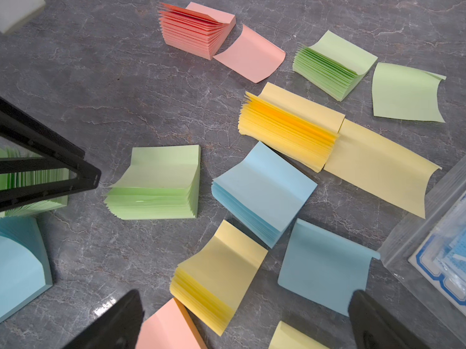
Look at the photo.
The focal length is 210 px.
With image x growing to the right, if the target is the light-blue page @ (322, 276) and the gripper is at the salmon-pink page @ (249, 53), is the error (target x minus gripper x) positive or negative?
Positive.
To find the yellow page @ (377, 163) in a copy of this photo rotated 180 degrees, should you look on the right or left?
Left.
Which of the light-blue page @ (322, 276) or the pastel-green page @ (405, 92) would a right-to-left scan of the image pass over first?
The pastel-green page.
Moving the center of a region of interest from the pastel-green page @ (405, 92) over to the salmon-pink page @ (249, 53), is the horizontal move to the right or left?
Left.
